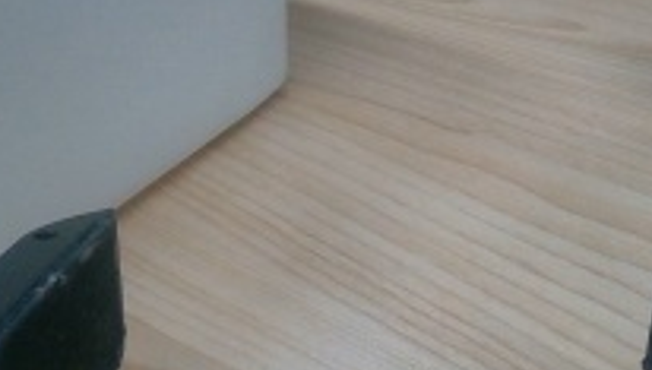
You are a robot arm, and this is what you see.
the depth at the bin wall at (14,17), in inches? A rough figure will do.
5in.

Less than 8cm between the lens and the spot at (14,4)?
No.

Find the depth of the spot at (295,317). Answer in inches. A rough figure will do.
6in.

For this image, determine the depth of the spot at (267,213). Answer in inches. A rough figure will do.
8in.

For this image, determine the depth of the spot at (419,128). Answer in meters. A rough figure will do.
0.23m.

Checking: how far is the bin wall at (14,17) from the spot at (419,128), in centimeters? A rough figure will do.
13cm.

